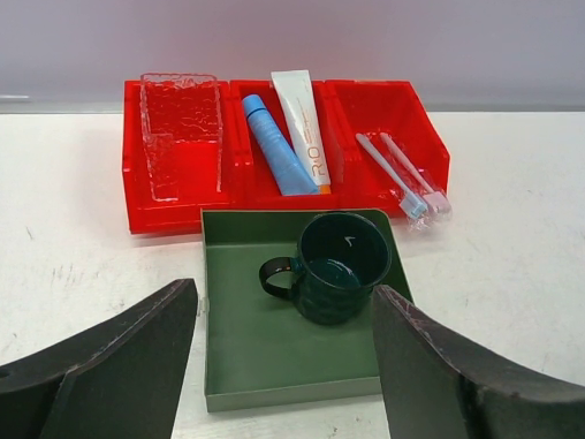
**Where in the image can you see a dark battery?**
No dark battery in view.

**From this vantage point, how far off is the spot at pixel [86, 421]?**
Roughly 7.5 centimeters.

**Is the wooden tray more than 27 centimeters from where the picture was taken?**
Wooden tray not visible.

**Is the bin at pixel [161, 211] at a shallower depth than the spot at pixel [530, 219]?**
Yes.

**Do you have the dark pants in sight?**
No.

